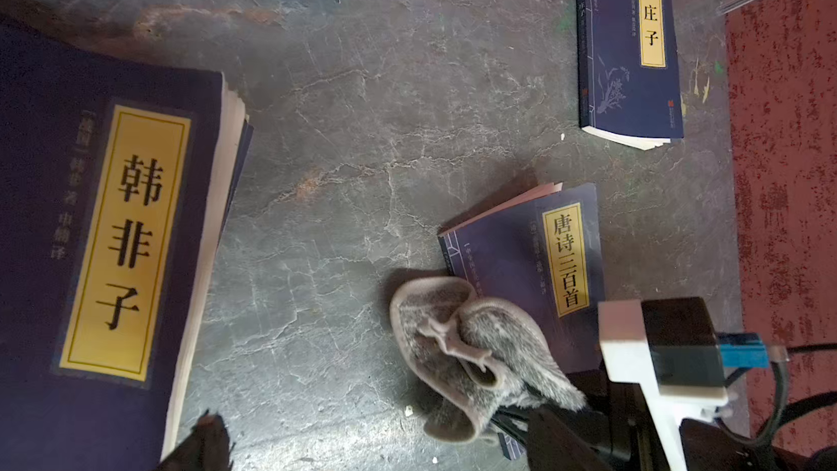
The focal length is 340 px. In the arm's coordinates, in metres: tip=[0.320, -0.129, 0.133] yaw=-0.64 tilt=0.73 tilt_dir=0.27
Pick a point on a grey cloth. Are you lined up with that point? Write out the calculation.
Grey cloth: pixel (471, 343)
Where the gripper would land if it went straight down: (278, 345)
Error right in the image ≈ 0.113 m
Error up in the image ≈ -0.003 m
Image right, in the arm's axes = (cos(yaw), sin(yaw)) = (cos(-0.64), sin(-0.64)) = (0.802, -0.597)
Image up, in the arm's axes = (-sin(yaw), cos(yaw)) = (0.597, 0.802)
Move = error right · image right + error up · image up = 0.113 · (0.802, -0.597) + (-0.003) · (0.597, 0.802) = (0.089, -0.070) m
Goal = tip + move = (0.320, -0.129) + (0.089, -0.070) = (0.409, -0.199) m
Length of the move = √(0.089² + (-0.070)²) = 0.113 m
Lined up (within 0.02 m)? 0.113 ≥ 0.02, so no
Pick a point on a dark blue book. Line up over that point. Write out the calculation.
Dark blue book: pixel (525, 250)
Where the gripper would land if it went straight down: (278, 345)
Error right in the image ≈ 0.195 m
Error up in the image ≈ 0.057 m
Image right, in the arm's axes = (cos(yaw), sin(yaw)) = (cos(-0.64), sin(-0.64)) = (0.802, -0.597)
Image up, in the arm's axes = (-sin(yaw), cos(yaw)) = (0.597, 0.802)
Move = error right · image right + error up · image up = 0.195 · (0.802, -0.597) + 0.057 · (0.597, 0.802) = (0.190, -0.071) m
Goal = tip + move = (0.320, -0.129) + (0.190, -0.071) = (0.510, -0.200) m
Length of the move = √(0.190² + (-0.071)²) = 0.203 m
Already lined up (within 0.02 m)? 0.203 ≥ 0.02, so no
